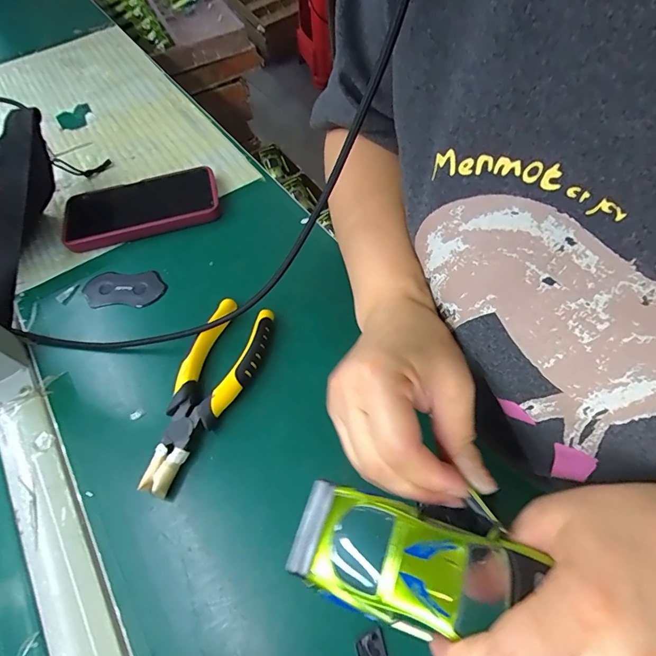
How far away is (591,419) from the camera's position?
0.657 feet

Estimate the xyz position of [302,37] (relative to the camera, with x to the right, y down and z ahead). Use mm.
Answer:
(-110, -1269, 1764)

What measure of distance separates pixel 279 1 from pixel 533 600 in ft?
7.851

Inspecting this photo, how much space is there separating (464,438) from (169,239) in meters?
0.360

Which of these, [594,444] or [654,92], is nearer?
[654,92]

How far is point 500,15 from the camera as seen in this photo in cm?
17.3

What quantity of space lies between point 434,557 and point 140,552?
208mm

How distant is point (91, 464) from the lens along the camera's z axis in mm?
311

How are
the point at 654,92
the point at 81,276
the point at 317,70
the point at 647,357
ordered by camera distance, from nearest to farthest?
the point at 654,92
the point at 647,357
the point at 81,276
the point at 317,70

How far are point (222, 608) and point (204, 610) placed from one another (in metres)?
0.012

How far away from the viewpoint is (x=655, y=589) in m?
0.152

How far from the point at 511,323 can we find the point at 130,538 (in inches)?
11.20

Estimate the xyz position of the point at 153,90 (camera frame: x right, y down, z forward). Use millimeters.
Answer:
(-254, -347, 590)

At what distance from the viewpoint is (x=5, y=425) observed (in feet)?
1.073

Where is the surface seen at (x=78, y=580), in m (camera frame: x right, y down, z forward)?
(-0.163, 0.165, 0.264)

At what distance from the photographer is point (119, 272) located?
16.02 inches

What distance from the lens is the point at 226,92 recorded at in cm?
97.9

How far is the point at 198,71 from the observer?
0.906 m

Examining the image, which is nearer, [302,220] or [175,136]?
[302,220]

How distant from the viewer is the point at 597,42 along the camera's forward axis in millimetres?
158

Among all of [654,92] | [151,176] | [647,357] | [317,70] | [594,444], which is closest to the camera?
[654,92]

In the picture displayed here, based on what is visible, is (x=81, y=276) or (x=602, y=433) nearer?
(x=602, y=433)

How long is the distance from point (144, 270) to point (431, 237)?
301mm
